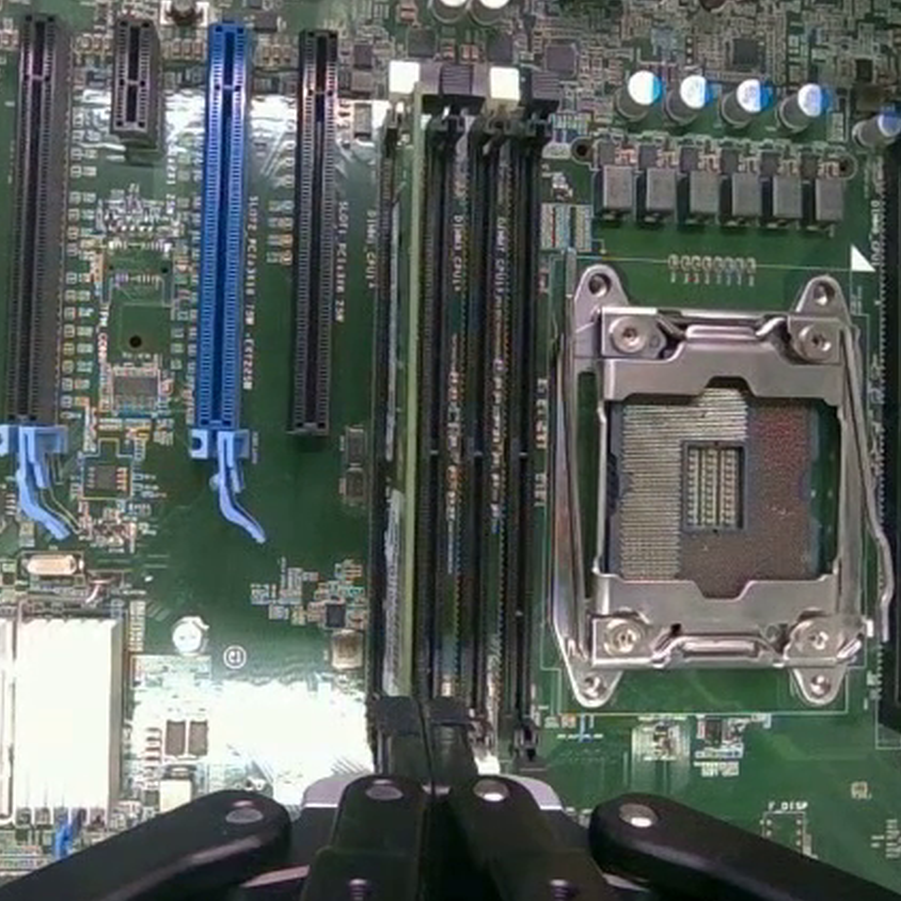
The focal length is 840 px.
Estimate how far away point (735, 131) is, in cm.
20.5
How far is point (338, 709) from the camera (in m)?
0.19
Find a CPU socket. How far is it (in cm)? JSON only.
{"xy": [720, 466], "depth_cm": 20.0}
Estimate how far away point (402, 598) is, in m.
0.19
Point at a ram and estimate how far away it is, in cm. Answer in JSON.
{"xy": [398, 378], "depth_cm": 19.3}
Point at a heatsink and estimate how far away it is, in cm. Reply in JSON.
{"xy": [9, 720], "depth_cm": 17.9}
